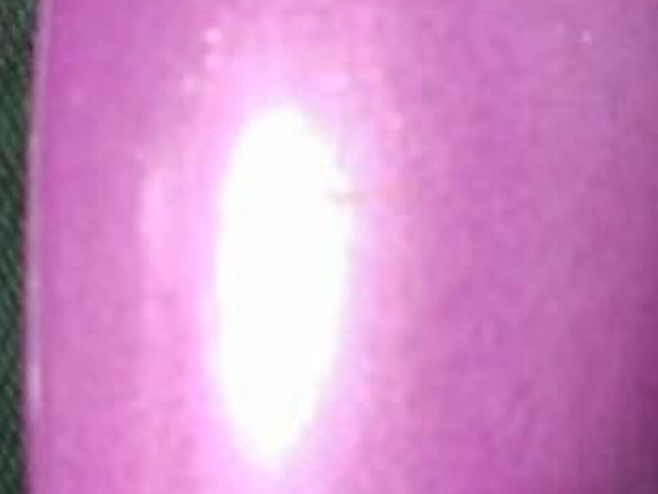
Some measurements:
In the real scene, the shiny purple eggplant at (384, 318) and the spot at pixel (239, 269) are separated by 9 millimetres, point to point.
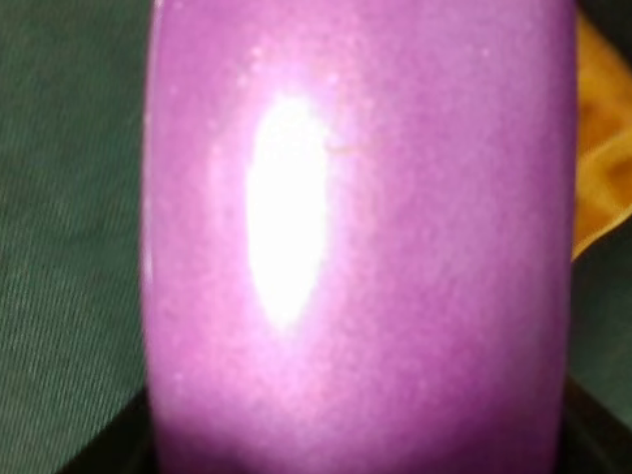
In the real scene, the waffle wedge at (624, 160) and the spot at pixel (31, 154) are separated by 208 millimetres, point to point.
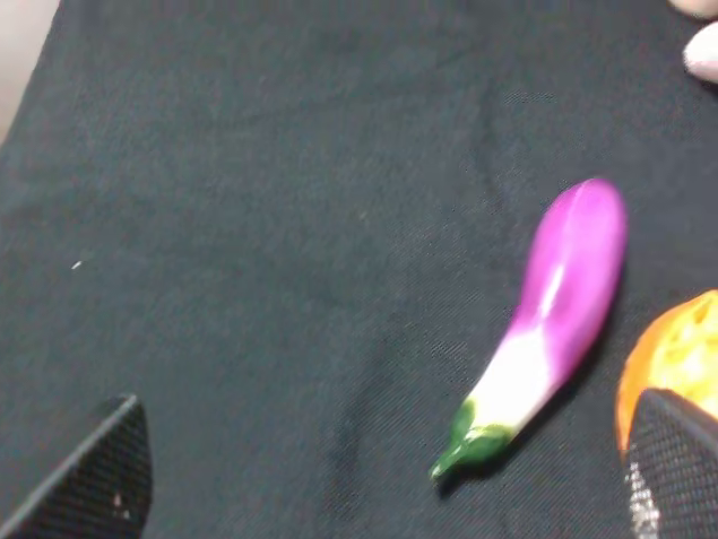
In the real scene, the eggplant at (550, 320) and the spot at pixel (378, 79) are separated by 219 millimetres, point to point.
